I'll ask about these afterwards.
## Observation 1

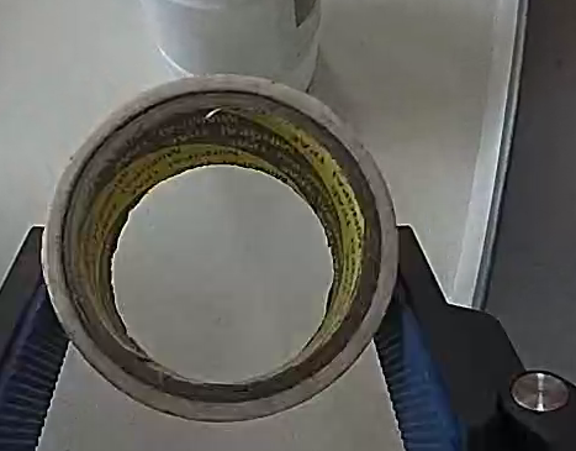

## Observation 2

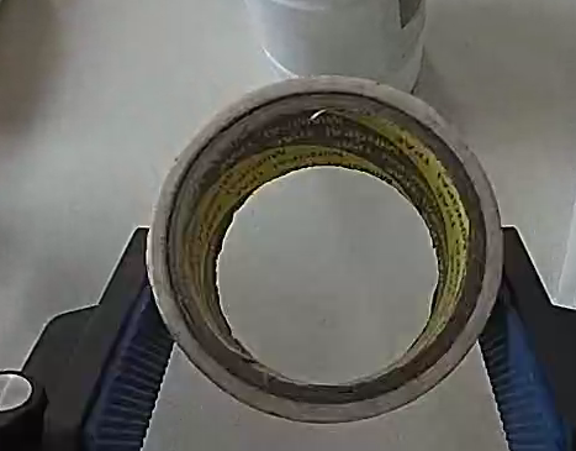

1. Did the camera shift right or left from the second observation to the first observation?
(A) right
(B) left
(A) right
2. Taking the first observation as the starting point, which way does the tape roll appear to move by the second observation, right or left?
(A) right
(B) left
(A) right
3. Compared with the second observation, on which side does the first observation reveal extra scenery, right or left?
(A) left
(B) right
(B) right
